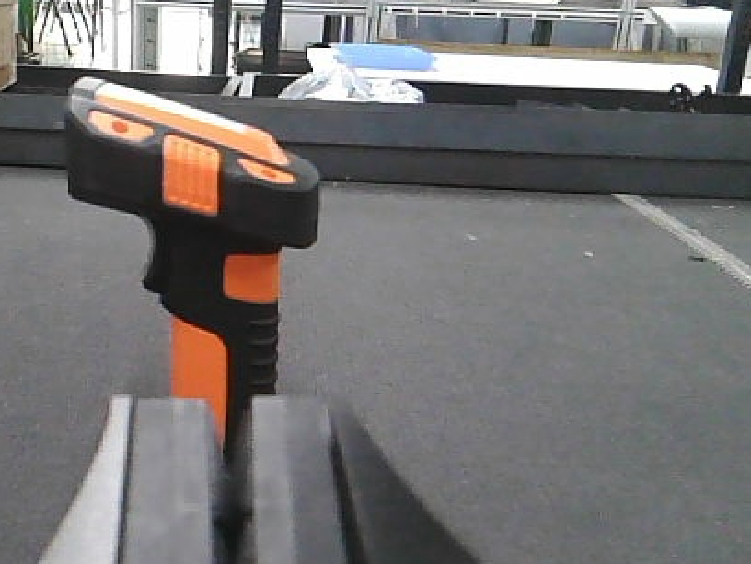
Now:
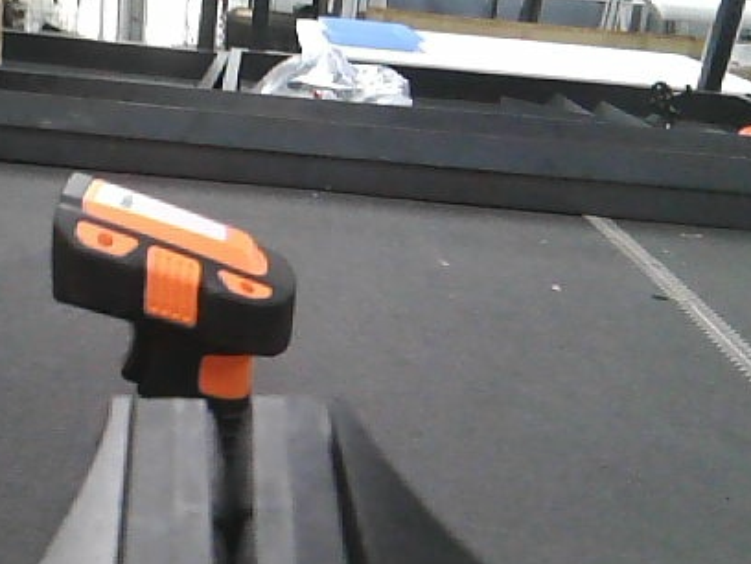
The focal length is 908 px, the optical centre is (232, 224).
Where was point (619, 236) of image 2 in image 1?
[650, 210]
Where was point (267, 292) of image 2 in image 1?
[290, 179]
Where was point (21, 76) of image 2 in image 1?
[36, 91]
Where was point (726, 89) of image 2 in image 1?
[745, 91]
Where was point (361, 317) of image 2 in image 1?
[389, 284]
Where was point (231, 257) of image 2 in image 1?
[250, 147]
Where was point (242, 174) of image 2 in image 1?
hidden
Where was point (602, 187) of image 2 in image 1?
[628, 162]
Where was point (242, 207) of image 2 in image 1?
hidden
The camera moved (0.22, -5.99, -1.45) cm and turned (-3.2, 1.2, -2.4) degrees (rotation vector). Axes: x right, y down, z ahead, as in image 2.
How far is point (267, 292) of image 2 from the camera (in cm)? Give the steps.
Same point in image 1: (290, 179)
Lens distortion: small
Without the rotation = (290, 179) rotated by (3.2, -1.2, 2.4) degrees = (274, 130)
Parallax in y = 130 − 292 = -162 px
Pixels from centre = 130 − 224 = -94 px
Depth = (focal length × move down − pixels from centre × move ahead) ÷ parallax = (908 × (-5.99) − (-94) × (-1.45)) ÷ (-162) = (-5438.92 − 136.3) ÷ (-162) = -5575.22 ÷ (-162) = 34.4 cm
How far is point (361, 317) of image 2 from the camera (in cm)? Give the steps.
Same point in image 1: (389, 284)
Lens distortion: small
Without the rotation = (389, 284) rotated by (3.2, -1.2, 2.4) degrees = (368, 239)
Parallax in y = 239 − 317 = -78 px
Pixels from centre = 239 − 224 = 15 px
Depth = (focal length × move down − pixels from centre × move ahead) ÷ parallax = (908 × (-5.99) − 15 × (-1.45)) ÷ (-78) = (-5438.92 − (-21.75)) ÷ (-78) = -5417.17 ÷ (-78) = 69.5 cm
